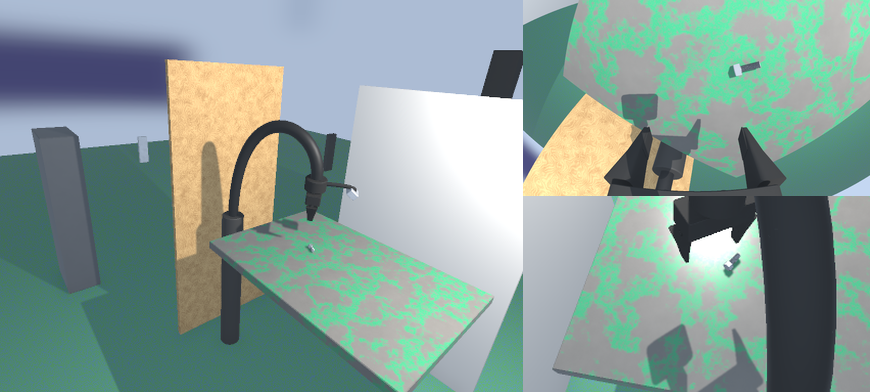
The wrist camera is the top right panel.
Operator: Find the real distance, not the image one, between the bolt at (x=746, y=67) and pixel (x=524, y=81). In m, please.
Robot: 2.520 m.
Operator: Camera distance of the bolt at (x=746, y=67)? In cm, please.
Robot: 20.9 cm.
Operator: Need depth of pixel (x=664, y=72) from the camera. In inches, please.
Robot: 9.5 in.
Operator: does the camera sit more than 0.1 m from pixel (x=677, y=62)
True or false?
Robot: True.
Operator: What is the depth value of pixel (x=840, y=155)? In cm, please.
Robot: 138.6 cm.
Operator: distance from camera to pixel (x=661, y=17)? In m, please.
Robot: 0.189 m.
